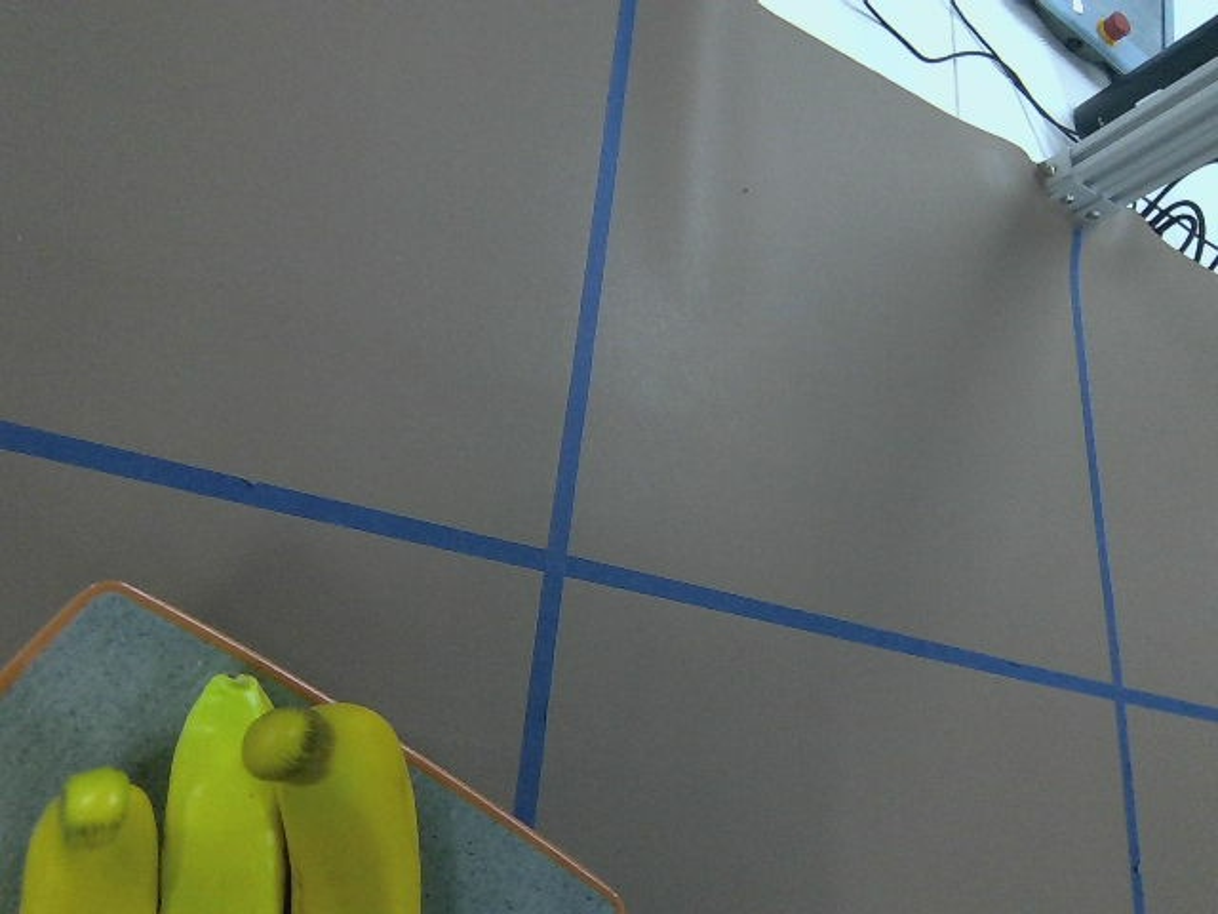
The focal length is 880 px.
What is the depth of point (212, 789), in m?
0.244
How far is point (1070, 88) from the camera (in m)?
0.980
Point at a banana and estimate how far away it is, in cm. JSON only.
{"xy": [332, 760], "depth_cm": 22.8}
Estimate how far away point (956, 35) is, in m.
0.894
